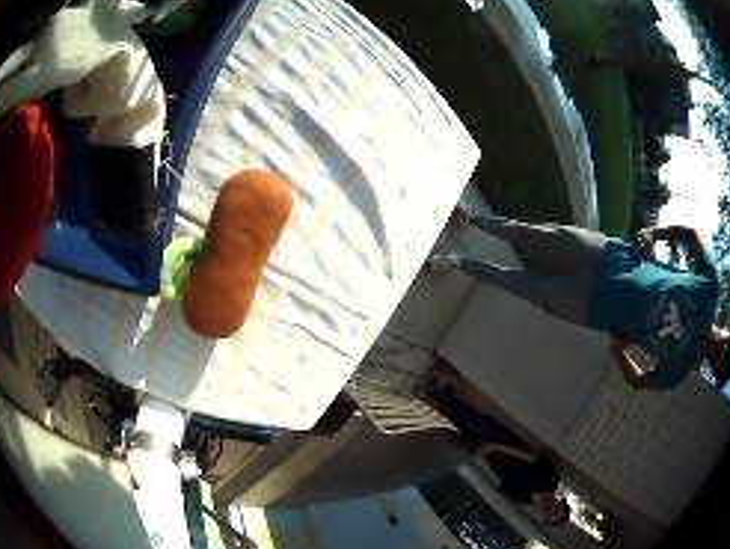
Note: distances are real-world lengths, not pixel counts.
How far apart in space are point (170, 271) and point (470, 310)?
1.953 meters

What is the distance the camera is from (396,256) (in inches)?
15.33

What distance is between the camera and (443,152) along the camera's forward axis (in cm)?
36.4

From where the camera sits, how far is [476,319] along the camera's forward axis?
5.609 feet

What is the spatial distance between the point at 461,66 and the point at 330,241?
67.51 inches

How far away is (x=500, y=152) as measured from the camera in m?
1.452

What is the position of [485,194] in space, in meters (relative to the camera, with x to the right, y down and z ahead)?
(0.921, -0.585, 1.503)

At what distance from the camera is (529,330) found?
52.66 inches

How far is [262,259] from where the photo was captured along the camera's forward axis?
22.9 centimetres

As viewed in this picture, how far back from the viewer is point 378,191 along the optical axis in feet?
1.089

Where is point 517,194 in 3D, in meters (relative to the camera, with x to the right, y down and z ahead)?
(1.398, -0.687, 1.699)

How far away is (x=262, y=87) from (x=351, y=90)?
0.127 metres

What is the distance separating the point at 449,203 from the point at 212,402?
58.6 cm

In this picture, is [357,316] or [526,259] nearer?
[357,316]

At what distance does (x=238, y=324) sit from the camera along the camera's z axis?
239 millimetres

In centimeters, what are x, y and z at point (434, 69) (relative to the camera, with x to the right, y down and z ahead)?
(45.5, -126.1, 100.6)

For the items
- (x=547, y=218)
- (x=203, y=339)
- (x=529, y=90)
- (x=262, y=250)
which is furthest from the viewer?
(x=547, y=218)

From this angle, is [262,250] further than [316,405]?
No

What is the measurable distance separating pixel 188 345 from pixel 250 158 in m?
0.289

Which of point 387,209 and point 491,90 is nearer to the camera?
point 387,209

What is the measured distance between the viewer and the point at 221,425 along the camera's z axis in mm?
426

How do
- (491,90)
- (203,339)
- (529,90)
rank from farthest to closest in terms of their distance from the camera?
(529,90) > (491,90) > (203,339)

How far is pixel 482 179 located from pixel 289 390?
5.656 feet
